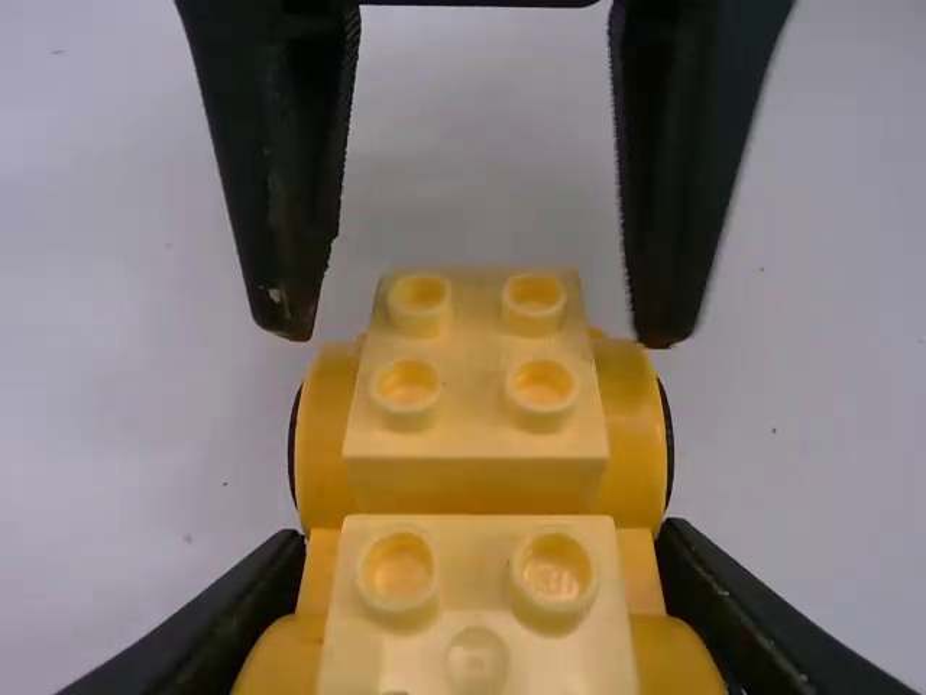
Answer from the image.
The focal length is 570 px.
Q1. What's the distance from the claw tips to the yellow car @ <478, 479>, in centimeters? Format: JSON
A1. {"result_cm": 2.8}

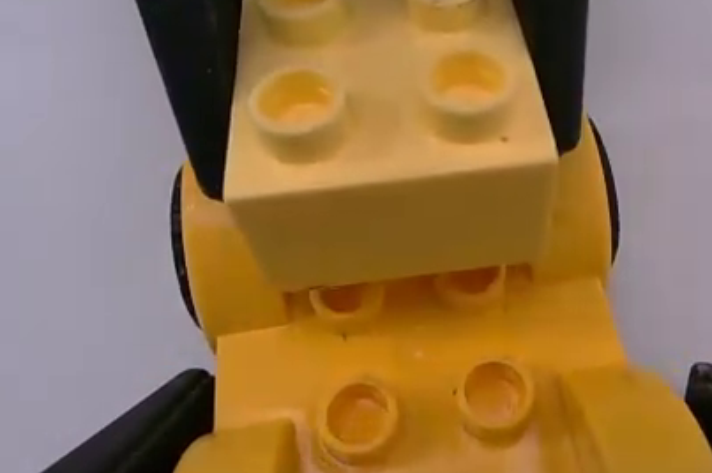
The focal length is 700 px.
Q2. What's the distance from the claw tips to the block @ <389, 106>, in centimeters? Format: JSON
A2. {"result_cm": 4.6}

